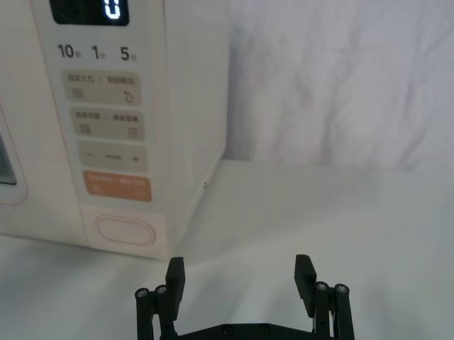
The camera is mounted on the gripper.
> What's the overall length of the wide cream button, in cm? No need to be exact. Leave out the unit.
5
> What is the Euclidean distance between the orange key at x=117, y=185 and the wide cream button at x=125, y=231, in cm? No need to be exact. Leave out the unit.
5
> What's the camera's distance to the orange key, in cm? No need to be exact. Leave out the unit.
23
